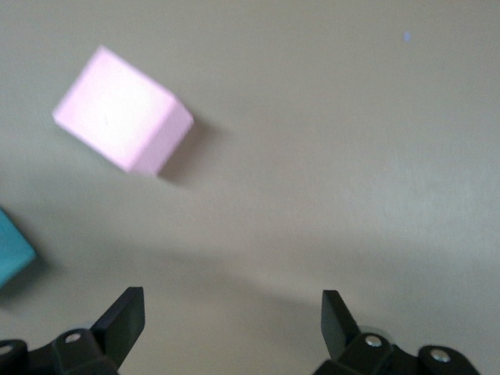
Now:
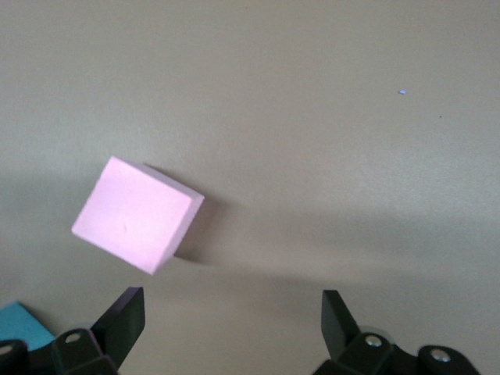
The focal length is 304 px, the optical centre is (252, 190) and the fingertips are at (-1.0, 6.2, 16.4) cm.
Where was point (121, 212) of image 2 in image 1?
[103, 104]
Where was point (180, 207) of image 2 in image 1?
[163, 107]
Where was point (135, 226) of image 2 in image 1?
[116, 120]
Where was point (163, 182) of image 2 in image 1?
[149, 80]
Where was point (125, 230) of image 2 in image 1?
[105, 122]
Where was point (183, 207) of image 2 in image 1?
[166, 107]
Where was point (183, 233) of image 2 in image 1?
[168, 152]
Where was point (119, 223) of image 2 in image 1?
[101, 115]
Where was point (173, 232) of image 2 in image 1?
[154, 130]
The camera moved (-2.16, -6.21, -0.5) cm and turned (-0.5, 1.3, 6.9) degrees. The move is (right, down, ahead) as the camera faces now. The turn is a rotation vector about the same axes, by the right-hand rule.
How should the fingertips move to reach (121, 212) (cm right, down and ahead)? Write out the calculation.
Same point in image 1: (103, 104)
Lens distortion: small
With the camera's turn undone = (103, 104) rotated by (0.5, -1.3, -6.9) degrees = (84, 119)
Disparity in y = 119 − 212 = -93 px
Pixels from centre = 119 − 190 = -71 px
Depth = (focal length × move down − pixels from centre × move ahead) / disparity = (304 × (-6.21) − (-71) × (-0.5)) / (-93) = (-1887.84 − 35.5) / (-93) = -1923.34 / (-93) = 20.7 cm
Right of the camera = (x − centre x) × depth / focal length = (121 − 252) × 20.7 / 304 = -8.9 cm
Down from the camera = (y − centre y) × depth / focal length = (212 − 190) × 20.7 / 304 = 1.5 cm
From the fingertips = (right, down, depth) − fingertips = (-8.9, 1.5, 20.7) − (-1.0, 6.2, 16.4) = (-7.9, -4.7, 4.3) cm
Would closing now pinch that exact spot? no
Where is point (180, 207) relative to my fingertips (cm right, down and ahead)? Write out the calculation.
Same point in image 1: (163, 107)
Lens distortion: small
With the camera's turn undone = (163, 107) rotated by (0.5, -1.3, -6.9) degrees = (146, 115)
Disparity in y = 115 − 207 = -92 px
Pixels from centre = 115 − 190 = -75 px
Depth = (focal length × move down − pixels from centre × move ahead) / disparity = (304 × (-6.21) − (-75) × (-0.5)) / (-92) = (-1887.84 − 37.5) / (-92) = -1925.34 / (-92) = 20.9 cm
Right of the camera = (x − centre x) × depth / focal length = (180 − 252) × 20.9 / 304 = -5.0 cm
Down from the camera = (y − centre y) × depth / focal length = (207 − 190) × 20.9 / 304 = 1.2 cm
From the fingertips = (right, down, depth) − fingertips = (-5.0, 1.2, 20.9) − (-1.0, 6.2, 16.4) = (-4.0, -5.0, 4.5) cm
Would closing now pinch that exact spot? no
